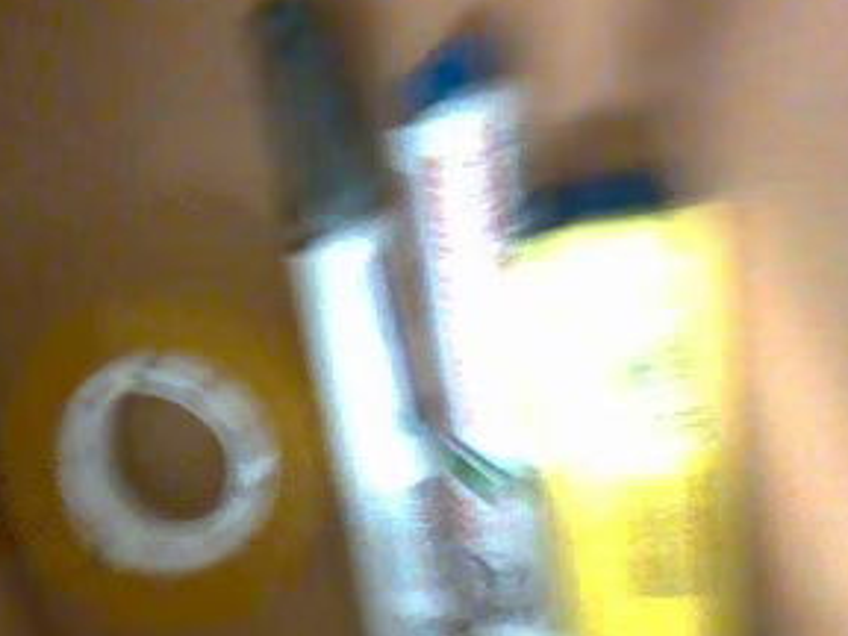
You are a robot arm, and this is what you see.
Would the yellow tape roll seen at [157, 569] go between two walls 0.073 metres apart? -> Yes
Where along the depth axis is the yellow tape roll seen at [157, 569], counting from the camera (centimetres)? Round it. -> 17
